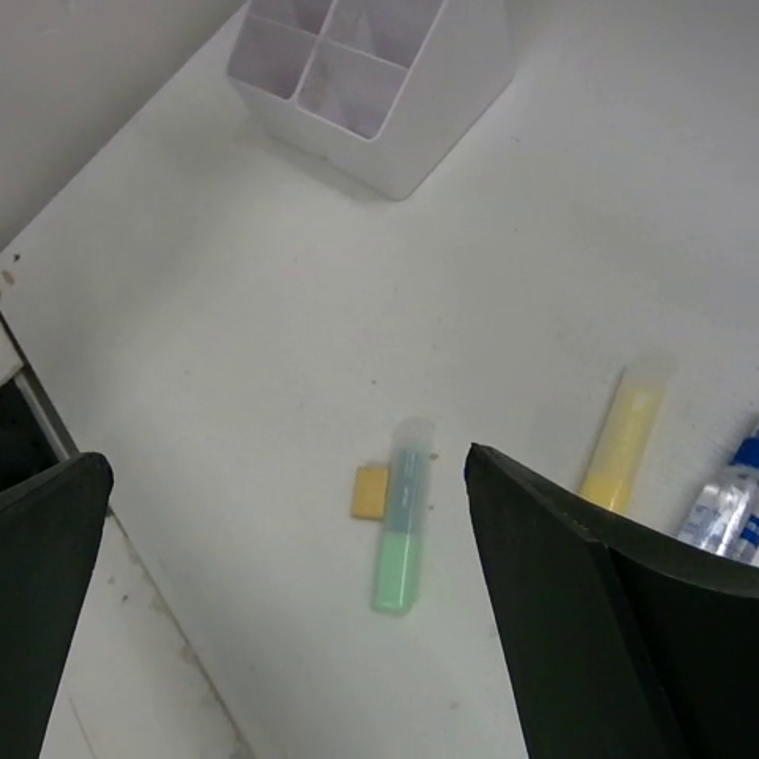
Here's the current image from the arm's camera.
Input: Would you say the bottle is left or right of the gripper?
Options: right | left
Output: right
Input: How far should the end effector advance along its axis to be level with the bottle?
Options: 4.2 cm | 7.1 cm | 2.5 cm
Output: 7.1 cm
